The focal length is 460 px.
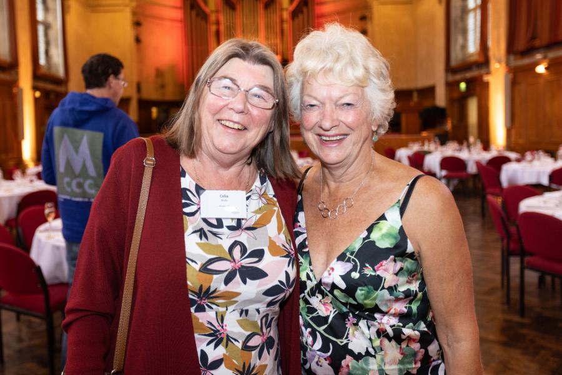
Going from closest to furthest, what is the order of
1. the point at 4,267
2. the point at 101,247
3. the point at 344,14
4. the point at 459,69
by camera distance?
1. the point at 101,247
2. the point at 4,267
3. the point at 459,69
4. the point at 344,14

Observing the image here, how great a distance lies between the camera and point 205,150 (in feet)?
4.89

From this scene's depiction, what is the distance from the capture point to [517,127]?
483 inches

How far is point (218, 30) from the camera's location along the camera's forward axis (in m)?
18.9

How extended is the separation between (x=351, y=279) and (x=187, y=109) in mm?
753

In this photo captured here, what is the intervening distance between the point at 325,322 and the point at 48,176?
228cm

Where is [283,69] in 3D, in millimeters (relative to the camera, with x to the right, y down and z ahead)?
(7, -403, 1586)

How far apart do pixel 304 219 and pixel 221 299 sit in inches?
17.3

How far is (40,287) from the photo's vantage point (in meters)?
2.96

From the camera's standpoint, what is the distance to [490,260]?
525 cm

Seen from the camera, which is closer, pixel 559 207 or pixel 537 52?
pixel 559 207

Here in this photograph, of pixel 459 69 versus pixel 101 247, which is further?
pixel 459 69

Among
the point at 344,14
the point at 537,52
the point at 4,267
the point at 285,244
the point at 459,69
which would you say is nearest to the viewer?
the point at 285,244

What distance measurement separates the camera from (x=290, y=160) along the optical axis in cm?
169

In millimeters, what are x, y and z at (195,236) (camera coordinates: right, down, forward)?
(-252, 144, 1360)

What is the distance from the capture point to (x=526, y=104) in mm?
11953

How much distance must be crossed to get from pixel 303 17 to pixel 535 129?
33.6 feet

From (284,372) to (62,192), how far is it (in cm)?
190

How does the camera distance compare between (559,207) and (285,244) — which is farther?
(559,207)

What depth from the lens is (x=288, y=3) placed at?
18.9 m

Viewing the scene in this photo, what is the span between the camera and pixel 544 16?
1076 centimetres

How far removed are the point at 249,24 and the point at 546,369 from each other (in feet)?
58.7

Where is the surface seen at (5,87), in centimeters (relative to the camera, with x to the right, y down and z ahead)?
(-637, -232, 1072)
